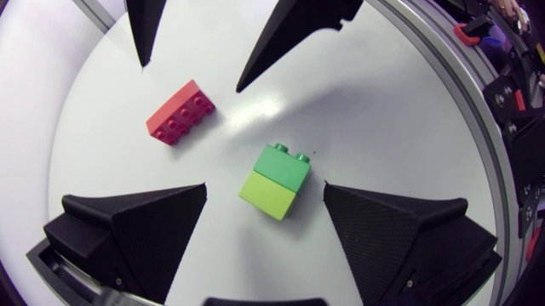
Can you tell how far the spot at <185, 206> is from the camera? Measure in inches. 3.3 in.
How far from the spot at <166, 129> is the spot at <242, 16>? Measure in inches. 7.4 in.
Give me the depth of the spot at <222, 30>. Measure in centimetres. 23.1 cm.
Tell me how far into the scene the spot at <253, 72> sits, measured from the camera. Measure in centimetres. 11.9 cm.
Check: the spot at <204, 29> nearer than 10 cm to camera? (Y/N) N.
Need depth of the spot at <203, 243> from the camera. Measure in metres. 0.139 m.
